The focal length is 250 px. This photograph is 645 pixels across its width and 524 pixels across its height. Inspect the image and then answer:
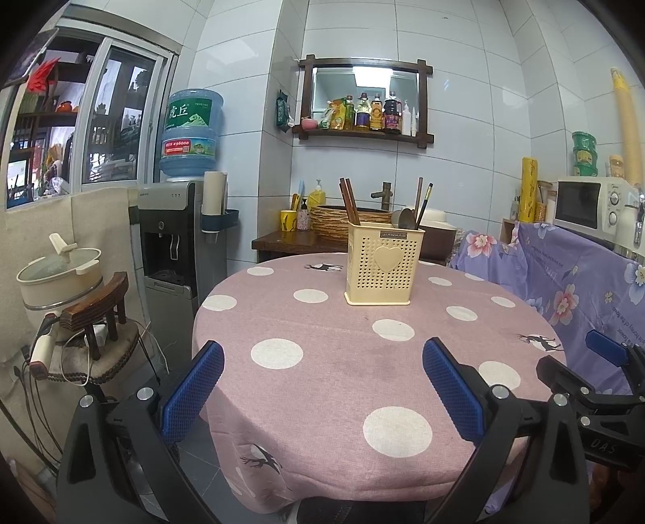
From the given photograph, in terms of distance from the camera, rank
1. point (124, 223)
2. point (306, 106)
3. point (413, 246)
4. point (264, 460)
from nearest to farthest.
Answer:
point (264, 460), point (413, 246), point (124, 223), point (306, 106)

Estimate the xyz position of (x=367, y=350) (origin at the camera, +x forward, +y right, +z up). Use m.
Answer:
(0.337, 0.064, -0.114)

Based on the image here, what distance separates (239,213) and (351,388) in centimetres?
98.0

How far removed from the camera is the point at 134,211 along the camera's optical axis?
0.83m

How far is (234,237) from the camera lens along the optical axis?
1.10 m

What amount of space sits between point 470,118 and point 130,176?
70.79 inches

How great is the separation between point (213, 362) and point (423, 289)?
0.57 m

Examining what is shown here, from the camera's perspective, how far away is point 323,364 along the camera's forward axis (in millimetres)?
302

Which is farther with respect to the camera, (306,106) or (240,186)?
(306,106)

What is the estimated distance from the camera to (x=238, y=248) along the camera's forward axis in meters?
1.11

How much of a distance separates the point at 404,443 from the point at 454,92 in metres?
1.61

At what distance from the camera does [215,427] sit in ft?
0.86

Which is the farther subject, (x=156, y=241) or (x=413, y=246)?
(x=156, y=241)

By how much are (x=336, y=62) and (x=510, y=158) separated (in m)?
1.18

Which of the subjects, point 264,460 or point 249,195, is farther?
point 249,195

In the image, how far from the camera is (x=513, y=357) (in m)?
0.30

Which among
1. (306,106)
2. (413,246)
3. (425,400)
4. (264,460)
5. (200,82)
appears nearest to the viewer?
(264,460)

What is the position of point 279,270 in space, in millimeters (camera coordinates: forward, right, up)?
(661, -118, 1)

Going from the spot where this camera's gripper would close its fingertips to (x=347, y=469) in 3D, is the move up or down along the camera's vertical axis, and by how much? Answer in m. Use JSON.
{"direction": "down", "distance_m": 0.135}

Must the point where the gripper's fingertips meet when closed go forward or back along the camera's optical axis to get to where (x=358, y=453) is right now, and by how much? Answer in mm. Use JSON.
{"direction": "forward", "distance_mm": 46}

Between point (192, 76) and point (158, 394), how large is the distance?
152.2 cm

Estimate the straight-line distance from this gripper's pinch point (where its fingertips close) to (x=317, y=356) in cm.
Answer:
20.6

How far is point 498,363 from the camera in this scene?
0.945 ft

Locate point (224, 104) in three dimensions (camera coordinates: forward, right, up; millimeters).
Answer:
(912, -466, 787)

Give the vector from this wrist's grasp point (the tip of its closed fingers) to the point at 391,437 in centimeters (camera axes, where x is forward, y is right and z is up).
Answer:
(6.1, 6.6, -12.6)

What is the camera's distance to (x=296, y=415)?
219 mm

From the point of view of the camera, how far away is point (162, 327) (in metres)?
0.98
